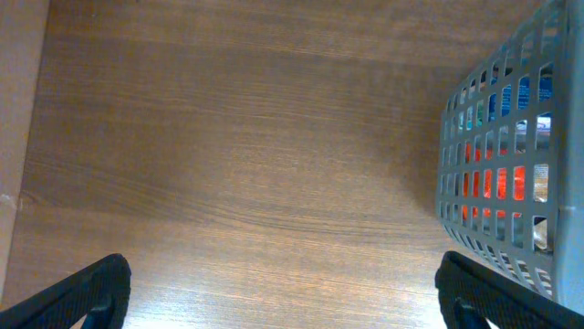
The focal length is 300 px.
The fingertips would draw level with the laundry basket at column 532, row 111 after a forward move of 0.122 metres.
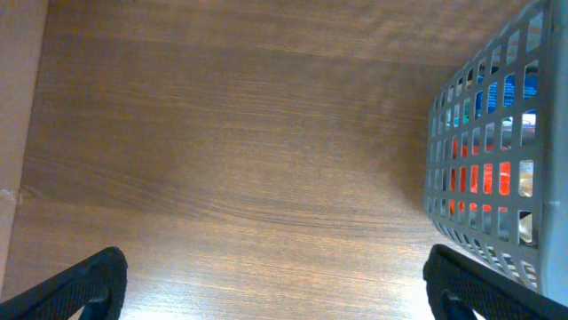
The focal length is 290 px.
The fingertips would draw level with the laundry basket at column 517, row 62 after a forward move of 0.142 metres.
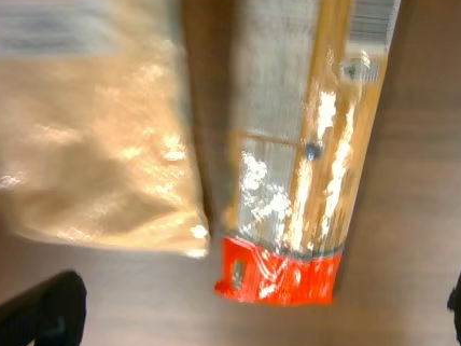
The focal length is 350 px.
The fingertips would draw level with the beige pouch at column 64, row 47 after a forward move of 0.155 metres.
